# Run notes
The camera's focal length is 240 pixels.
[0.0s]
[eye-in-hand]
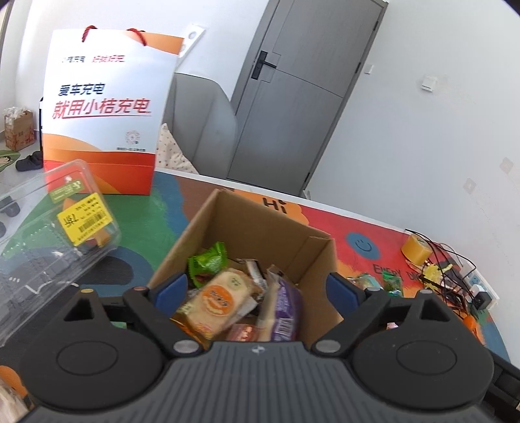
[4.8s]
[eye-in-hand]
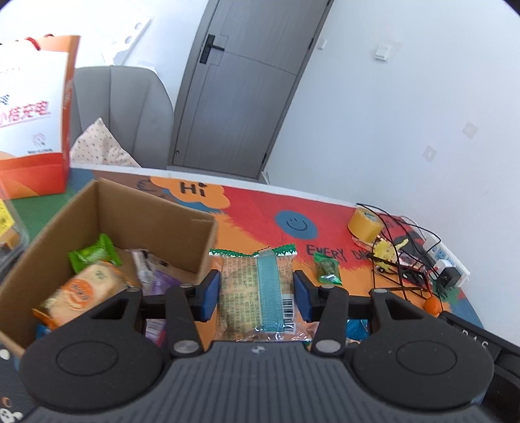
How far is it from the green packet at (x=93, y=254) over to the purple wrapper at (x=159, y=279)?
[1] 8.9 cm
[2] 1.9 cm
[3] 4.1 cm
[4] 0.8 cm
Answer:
[1] 8.9 cm
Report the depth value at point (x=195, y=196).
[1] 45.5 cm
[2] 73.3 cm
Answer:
[1] 45.5 cm
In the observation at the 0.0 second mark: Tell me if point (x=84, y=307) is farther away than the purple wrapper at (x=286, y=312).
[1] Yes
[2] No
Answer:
[2] No
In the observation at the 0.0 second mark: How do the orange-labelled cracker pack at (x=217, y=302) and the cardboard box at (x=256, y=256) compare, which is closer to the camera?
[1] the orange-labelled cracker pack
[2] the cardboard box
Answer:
[1] the orange-labelled cracker pack
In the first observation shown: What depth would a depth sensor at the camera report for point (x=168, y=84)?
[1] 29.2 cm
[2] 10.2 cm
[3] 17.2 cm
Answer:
[1] 29.2 cm
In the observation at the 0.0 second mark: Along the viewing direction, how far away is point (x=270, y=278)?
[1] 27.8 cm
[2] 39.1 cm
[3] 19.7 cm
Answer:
[1] 27.8 cm
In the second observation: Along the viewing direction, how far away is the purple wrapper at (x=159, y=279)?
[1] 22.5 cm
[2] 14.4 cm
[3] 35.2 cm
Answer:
[1] 22.5 cm
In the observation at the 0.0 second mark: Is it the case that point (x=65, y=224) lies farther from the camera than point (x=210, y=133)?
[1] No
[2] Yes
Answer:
[1] No
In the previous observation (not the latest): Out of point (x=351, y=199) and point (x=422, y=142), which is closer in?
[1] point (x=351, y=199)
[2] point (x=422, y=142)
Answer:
[2] point (x=422, y=142)
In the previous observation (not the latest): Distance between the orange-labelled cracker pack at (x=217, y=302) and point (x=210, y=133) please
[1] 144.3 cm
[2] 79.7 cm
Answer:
[2] 79.7 cm
